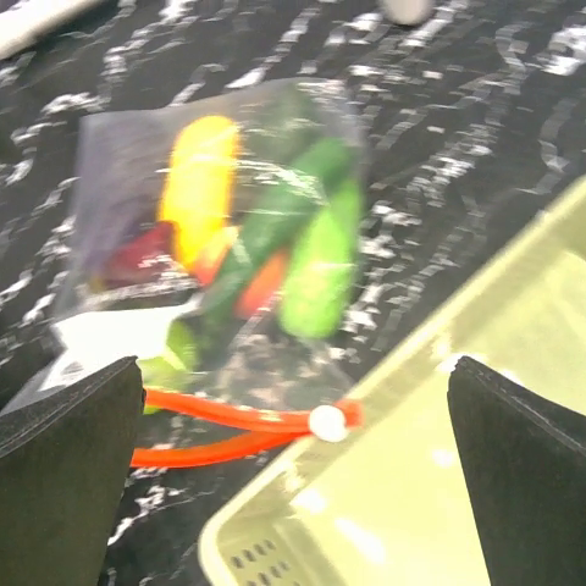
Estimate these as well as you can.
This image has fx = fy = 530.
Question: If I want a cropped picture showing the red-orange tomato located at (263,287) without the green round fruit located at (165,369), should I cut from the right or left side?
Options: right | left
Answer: left

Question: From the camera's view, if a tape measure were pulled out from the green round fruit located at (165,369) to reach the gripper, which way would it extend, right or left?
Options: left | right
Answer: right

